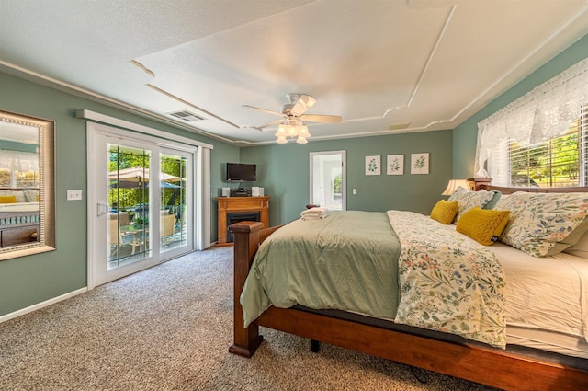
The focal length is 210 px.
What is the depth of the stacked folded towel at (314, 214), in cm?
234.0
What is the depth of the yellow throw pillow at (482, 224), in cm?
146.5
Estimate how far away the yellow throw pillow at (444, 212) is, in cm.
222.1
